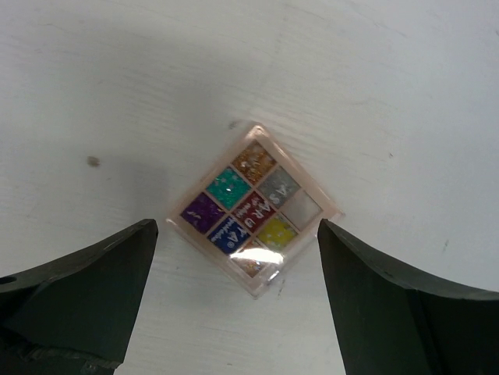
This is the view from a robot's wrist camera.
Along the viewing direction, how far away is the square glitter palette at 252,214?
The depth is 6.6 inches.

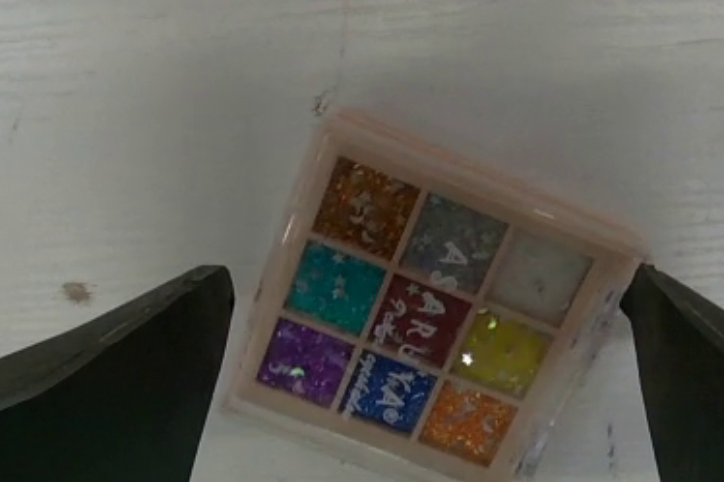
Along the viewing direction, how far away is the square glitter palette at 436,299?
The depth is 6.3 inches.

